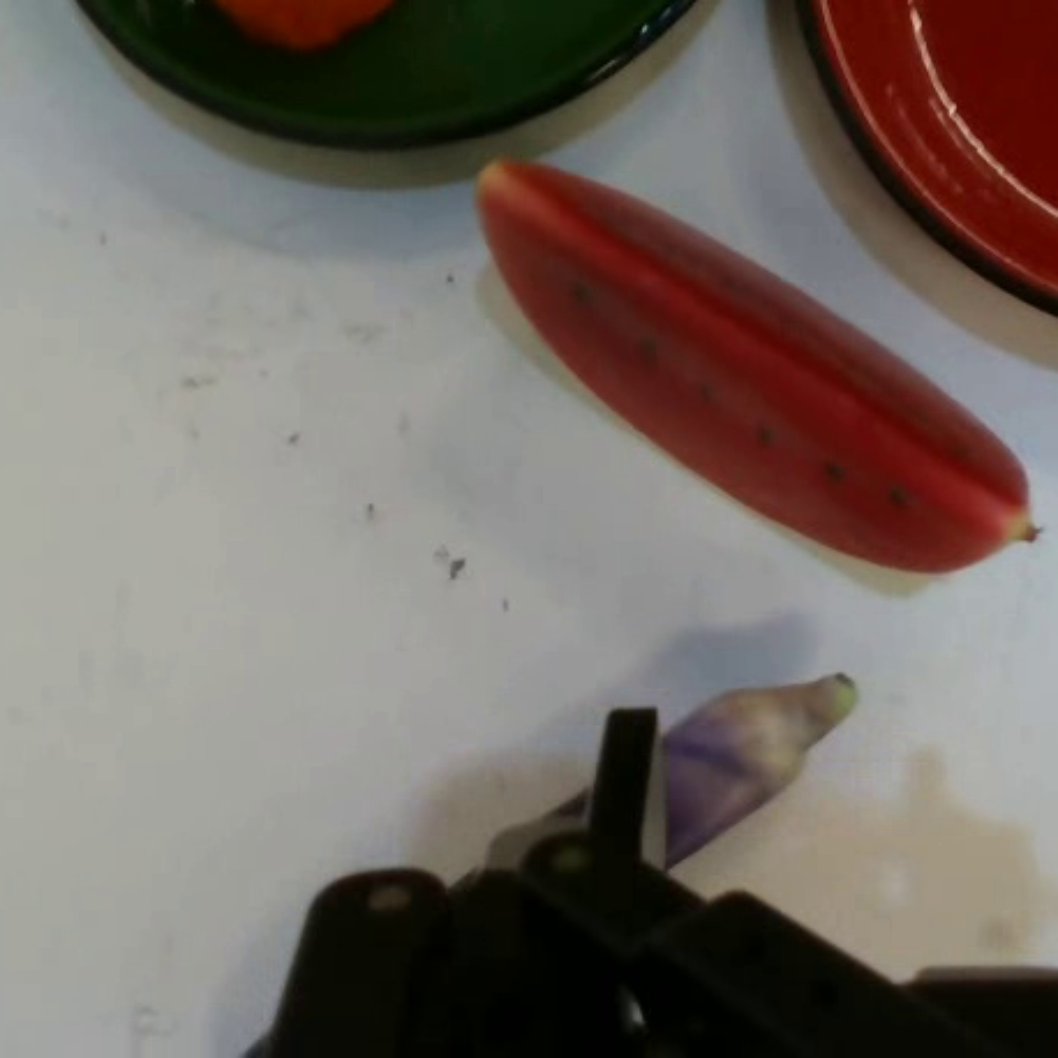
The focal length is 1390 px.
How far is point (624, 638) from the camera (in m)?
0.389
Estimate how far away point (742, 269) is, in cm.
35.4
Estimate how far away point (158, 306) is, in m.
0.413
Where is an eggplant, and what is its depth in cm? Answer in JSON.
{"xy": [744, 749], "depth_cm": 35.1}
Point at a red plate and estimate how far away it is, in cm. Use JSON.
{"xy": [939, 160], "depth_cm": 37.5}
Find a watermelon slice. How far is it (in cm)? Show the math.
Location: (754, 377)
Opposite edges: (478, 196), (996, 552)
Apparent size = √((996 - 478)² + (552 - 196)²) = 629 px
Real size ≈ 14.6 cm
Distance from the camera = focal length · real size / apparent size = 1390 · 14.6 / 629 = 32.3 cm
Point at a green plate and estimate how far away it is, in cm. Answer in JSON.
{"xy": [453, 75], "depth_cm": 40.4}
